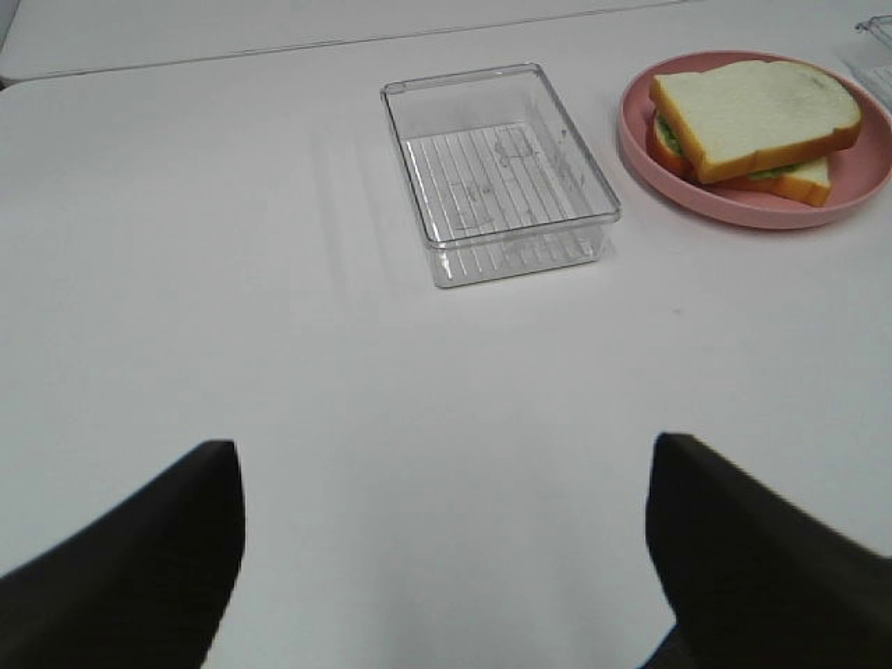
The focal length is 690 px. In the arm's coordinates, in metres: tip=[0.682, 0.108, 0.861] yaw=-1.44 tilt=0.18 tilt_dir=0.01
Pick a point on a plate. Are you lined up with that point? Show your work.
Plate: at (859, 167)
Going straight down, the gripper lands at: (423, 269)
Error right in the picture ≈ 0.286 m
Error up in the picture ≈ 0.065 m
Picture right, in the arm's axes = (cos(yaw), sin(yaw)) = (cos(-1.44), sin(-1.44)) = (0.130, -0.991)
Picture up, in the arm's axes = (-sin(yaw), cos(yaw)) = (0.991, 0.130)
Move = error right × picture right + error up × picture up = 0.286 × (0.130, -0.991) + 0.065 × (0.991, 0.130) = (0.102, -0.275) m
Target = tip + move = (0.682, 0.108) + (0.102, -0.275) = (0.784, -0.167) m
Distance to move = √(0.102² + (-0.275)²) = 0.293 m
Lined up (within 0.02 m)? 0.293 ≥ 0.02, so no
